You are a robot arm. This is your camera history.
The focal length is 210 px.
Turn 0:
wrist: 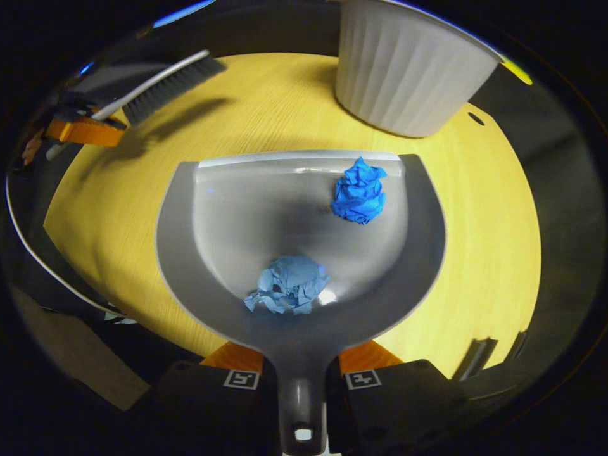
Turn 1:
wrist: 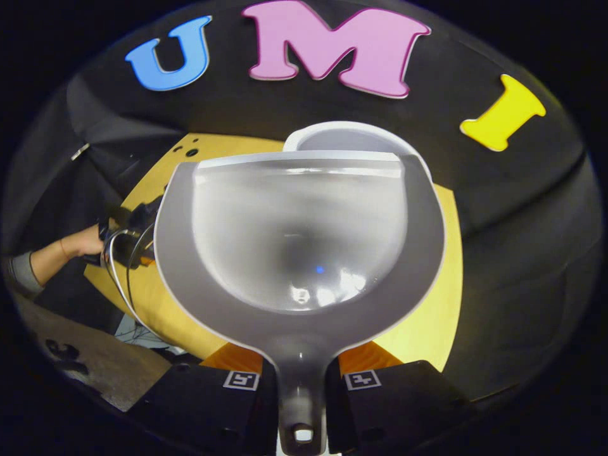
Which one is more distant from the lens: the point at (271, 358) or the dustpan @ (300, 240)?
the dustpan @ (300, 240)
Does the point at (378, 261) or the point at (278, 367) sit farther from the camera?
the point at (378, 261)
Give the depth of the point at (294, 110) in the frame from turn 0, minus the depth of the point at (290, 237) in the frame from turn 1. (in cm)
5.8 centimetres
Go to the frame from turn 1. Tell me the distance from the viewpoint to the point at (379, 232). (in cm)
~15.4 centimetres
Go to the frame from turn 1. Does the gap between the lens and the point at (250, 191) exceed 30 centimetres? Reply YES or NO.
NO
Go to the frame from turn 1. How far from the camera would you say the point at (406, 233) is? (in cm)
~14.9 centimetres
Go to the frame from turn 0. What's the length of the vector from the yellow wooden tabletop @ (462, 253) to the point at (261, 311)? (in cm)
~19.9 centimetres
